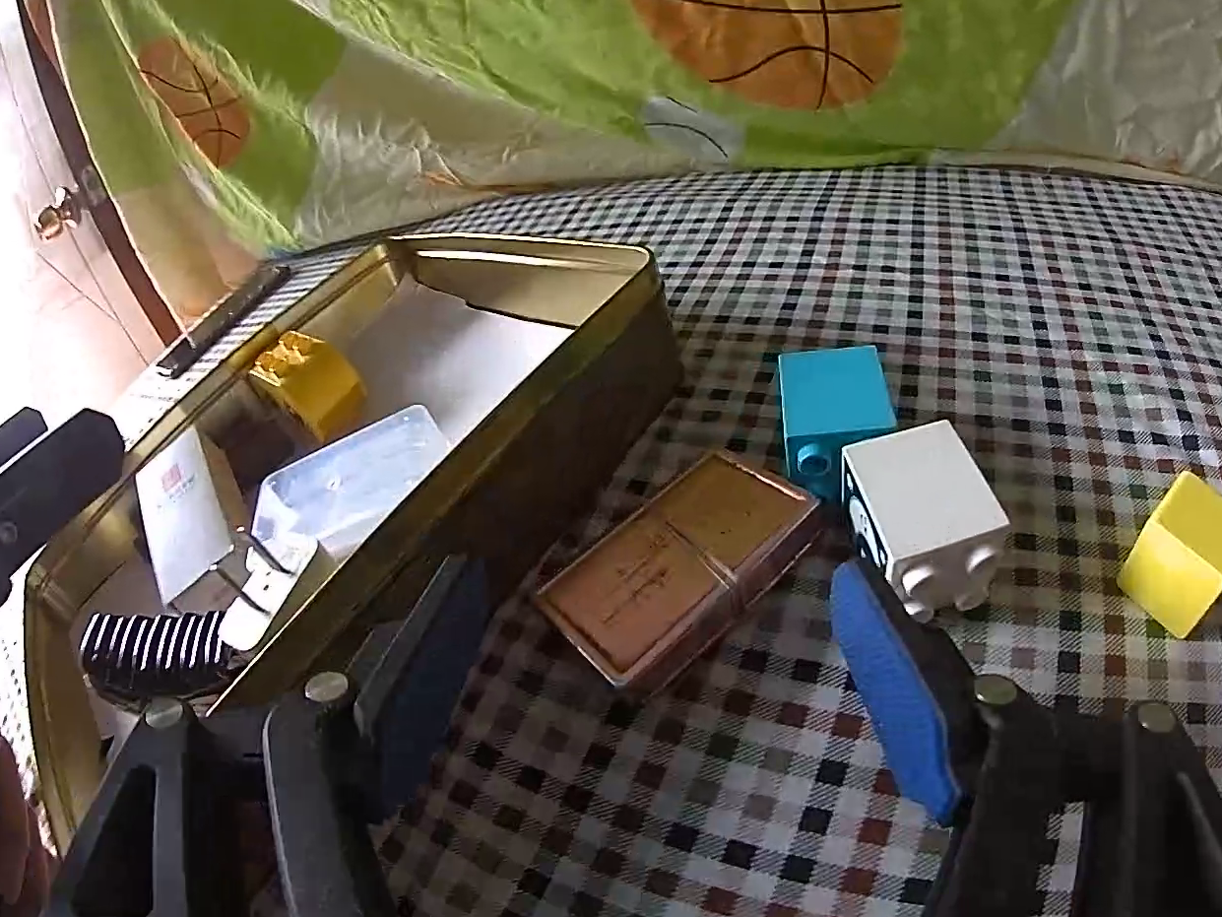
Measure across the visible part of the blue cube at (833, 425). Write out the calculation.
Actual size: about 3.2 cm
Endpoints: (781, 430), (895, 421)
Size in pixels = sqrt((895 - 781)^2 + (430 - 421)^2) = 114 px
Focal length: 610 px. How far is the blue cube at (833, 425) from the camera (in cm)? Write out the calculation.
Depth = focal length * actual size / size in pixels = 610 * 3.2 / 114 = 17.1 cm
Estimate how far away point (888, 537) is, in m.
0.128
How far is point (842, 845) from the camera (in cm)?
10.3
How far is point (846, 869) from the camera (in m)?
0.098
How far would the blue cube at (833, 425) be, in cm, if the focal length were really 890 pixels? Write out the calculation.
Depth = focal length * actual size / size in pixels = 890 * 3.2 / 114 = 25.0 cm
